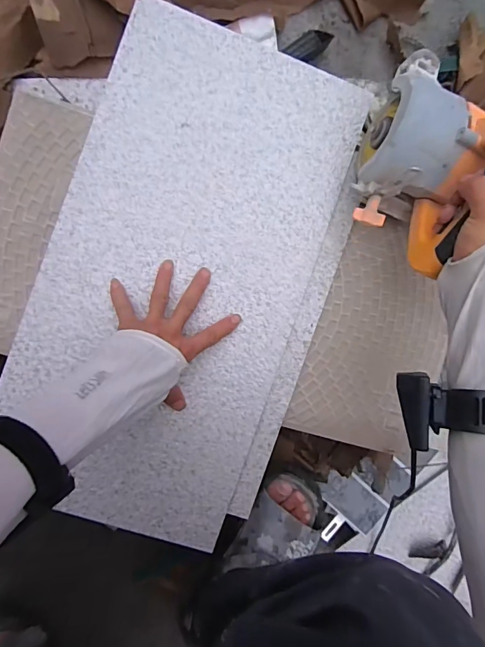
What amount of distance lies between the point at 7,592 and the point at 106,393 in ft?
1.558

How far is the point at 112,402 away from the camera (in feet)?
1.116

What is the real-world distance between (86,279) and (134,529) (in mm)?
311

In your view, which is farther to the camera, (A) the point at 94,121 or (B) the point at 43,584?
(B) the point at 43,584

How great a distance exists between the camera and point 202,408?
503mm

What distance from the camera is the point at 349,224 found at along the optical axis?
523 millimetres

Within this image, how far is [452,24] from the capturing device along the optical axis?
65.0 centimetres

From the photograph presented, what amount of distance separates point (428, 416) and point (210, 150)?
0.383 m

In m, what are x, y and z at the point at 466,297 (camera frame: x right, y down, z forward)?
(0.205, -0.024, 0.367)

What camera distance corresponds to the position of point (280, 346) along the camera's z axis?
1.677ft

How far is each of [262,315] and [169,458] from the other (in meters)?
0.211

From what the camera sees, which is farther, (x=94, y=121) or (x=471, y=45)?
(x=471, y=45)

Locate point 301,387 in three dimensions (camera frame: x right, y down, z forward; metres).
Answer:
(0.078, 0.084, 0.534)

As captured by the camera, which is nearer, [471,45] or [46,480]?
[46,480]

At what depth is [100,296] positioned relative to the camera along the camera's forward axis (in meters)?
0.484

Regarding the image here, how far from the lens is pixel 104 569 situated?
619mm

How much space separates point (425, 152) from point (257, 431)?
37.2cm

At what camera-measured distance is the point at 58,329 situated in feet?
1.586

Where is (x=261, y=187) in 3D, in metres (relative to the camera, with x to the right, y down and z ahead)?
(0.024, -0.169, 0.496)

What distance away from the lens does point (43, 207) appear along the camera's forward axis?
48.4 centimetres

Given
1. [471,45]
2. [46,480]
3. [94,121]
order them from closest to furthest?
[46,480]
[94,121]
[471,45]

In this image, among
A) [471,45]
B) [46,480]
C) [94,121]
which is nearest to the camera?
[46,480]

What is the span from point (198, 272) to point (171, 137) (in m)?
0.167
